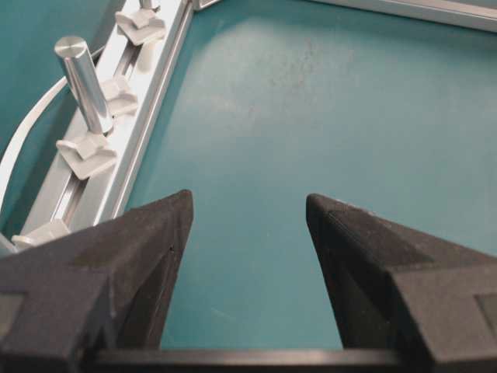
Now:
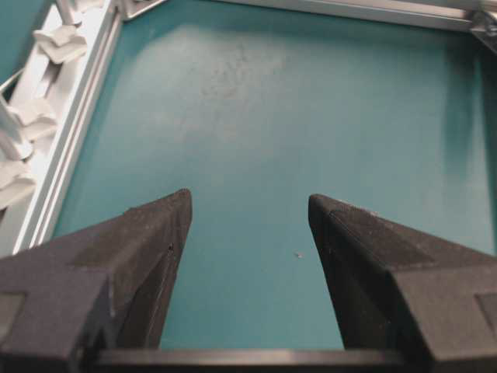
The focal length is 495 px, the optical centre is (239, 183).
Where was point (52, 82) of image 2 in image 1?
[131, 63]
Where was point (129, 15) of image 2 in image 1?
[200, 5]
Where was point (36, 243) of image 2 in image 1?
[112, 216]
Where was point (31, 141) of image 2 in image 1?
[112, 117]
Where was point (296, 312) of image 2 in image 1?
hidden
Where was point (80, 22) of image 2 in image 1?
[158, 7]
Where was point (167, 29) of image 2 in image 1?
[236, 21]
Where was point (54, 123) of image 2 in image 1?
[134, 101]
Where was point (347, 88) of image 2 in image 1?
[414, 87]
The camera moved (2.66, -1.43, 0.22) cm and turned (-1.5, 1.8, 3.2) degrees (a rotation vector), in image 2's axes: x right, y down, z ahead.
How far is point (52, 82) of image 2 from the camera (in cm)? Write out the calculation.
Match in image 1: (131, 63)
Lens distortion: small
Corrected for the turn = (131, 63) rotated by (1.5, -1.8, -3.2) degrees = (107, 55)
Shift in x = 107 - 52 = 55 px
Pixels from centre = 107 - 239 = -132 px
Depth = (focal length * move right - pixels from centre * move ahead) / shift = (495 * 2.66 - (-132) * 0.22) / 55 = (1316.7 - (-29.04)) / 55 = 1345.74 / 55 = 24.5 cm
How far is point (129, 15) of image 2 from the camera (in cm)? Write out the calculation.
Match in image 1: (200, 5)
Lens distortion: small
Corrected for the turn = (200, 5) rotated by (1.5, -1.8, -3.2) degrees = (173, -7)
Shift in x = 173 - 129 = 44 px
Pixels from centre = 173 - 239 = -66 px
Depth = (focal length * move right - pixels from centre * move ahead) / shift = (495 * 2.66 - (-66) * 0.22) / 44 = (1316.7 - (-14.52)) / 44 = 1331.22 / 44 = 30.3 cm
